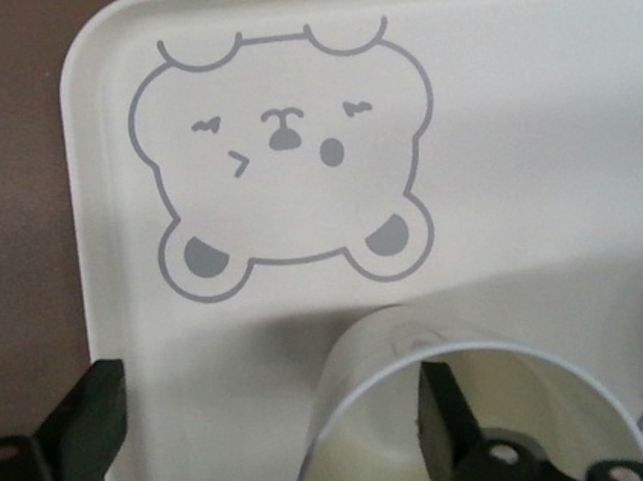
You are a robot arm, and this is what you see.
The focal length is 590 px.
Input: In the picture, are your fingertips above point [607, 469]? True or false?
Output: True.
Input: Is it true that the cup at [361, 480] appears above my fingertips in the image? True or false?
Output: False.
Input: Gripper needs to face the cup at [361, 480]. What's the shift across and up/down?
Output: I'd say 28 mm right and 41 mm down.
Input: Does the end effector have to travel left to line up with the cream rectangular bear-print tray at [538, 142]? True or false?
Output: False.
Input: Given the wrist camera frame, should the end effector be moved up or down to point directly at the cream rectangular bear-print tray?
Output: The answer is up.
